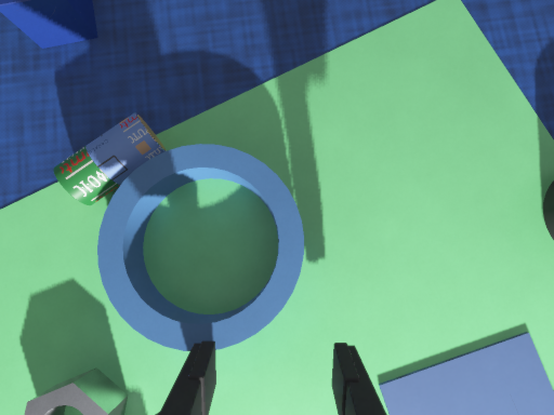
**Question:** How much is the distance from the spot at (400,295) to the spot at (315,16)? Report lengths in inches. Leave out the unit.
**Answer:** 6.9

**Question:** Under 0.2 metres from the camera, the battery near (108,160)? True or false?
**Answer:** True.

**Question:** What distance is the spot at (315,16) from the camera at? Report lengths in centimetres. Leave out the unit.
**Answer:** 20.1

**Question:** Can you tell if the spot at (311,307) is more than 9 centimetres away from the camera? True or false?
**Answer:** True.

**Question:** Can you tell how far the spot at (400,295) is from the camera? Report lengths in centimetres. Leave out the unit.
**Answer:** 17.6

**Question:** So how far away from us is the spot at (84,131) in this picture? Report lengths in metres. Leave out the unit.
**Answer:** 0.190

